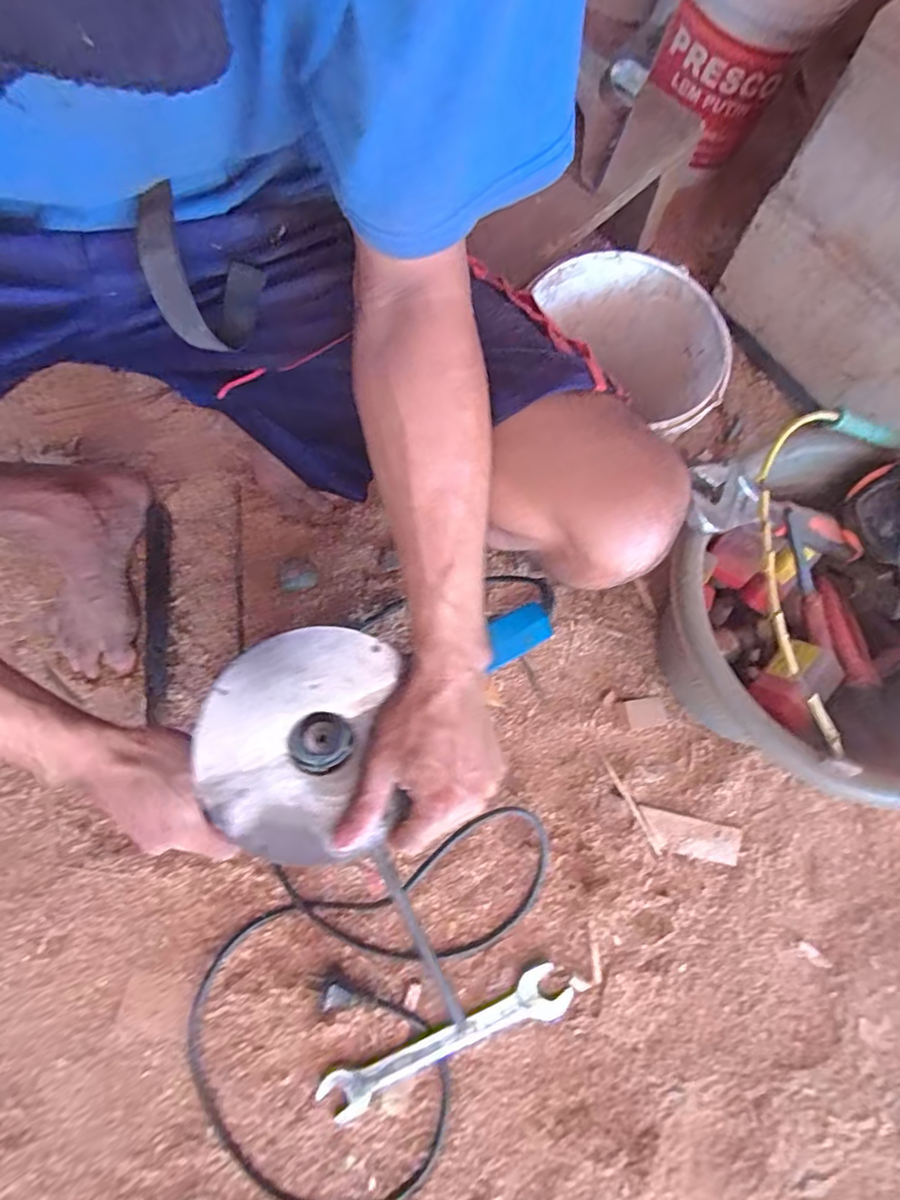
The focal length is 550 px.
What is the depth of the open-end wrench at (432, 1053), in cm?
50.5
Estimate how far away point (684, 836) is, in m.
0.540
